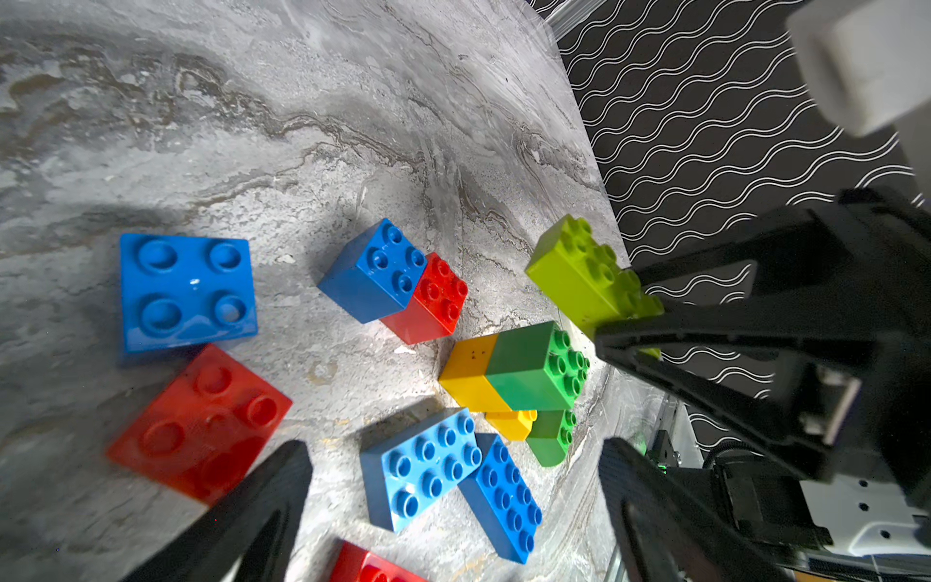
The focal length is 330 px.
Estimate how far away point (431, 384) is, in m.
0.20
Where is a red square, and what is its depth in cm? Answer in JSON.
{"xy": [195, 441], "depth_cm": 8.9}
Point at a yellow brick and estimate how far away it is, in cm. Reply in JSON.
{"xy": [463, 380], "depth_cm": 19.5}
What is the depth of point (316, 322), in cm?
16.1
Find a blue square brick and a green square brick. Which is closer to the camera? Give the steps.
Blue square brick: pixel (189, 292), depth ≈ 9.7 cm
Green square brick: pixel (538, 372), depth ≈ 16.3 cm
Compare the depths: 9.7 < 16.3
Answer: blue square brick
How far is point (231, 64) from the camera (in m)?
0.16
